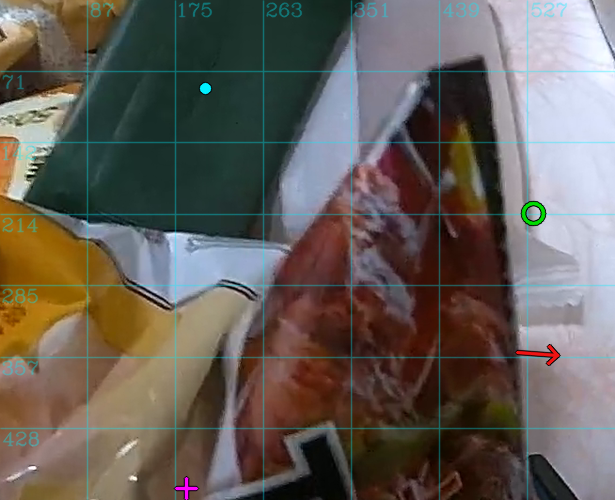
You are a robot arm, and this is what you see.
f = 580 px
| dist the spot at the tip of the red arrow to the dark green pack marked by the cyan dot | 83 millimeters |
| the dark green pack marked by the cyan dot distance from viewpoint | 107 millimeters |
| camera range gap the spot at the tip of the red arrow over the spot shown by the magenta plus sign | 40 millimeters |
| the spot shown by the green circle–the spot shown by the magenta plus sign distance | 88 millimeters |
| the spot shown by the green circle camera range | 114 millimeters |
